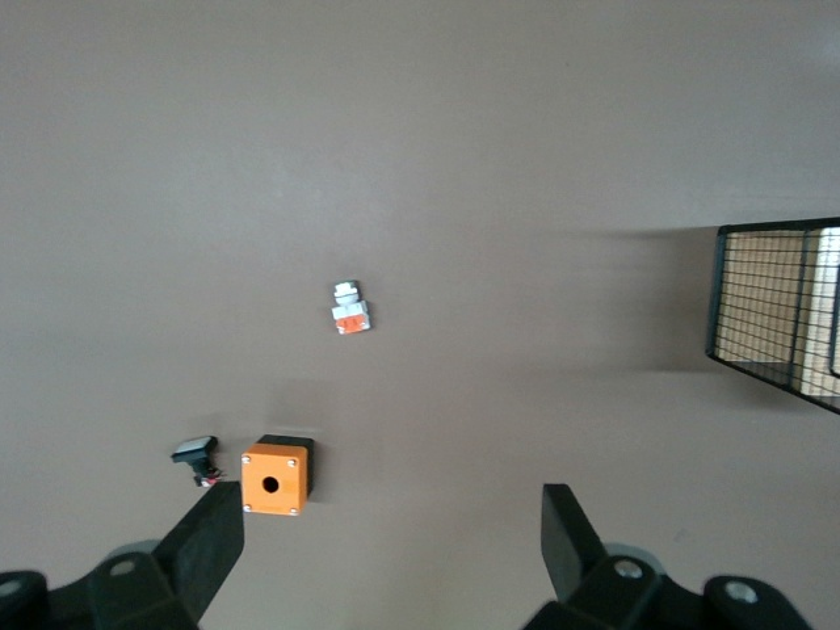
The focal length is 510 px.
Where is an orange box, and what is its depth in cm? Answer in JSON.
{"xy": [278, 460], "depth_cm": 61.7}
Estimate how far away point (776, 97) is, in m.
0.568
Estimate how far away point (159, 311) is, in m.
0.664
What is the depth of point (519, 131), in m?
0.596
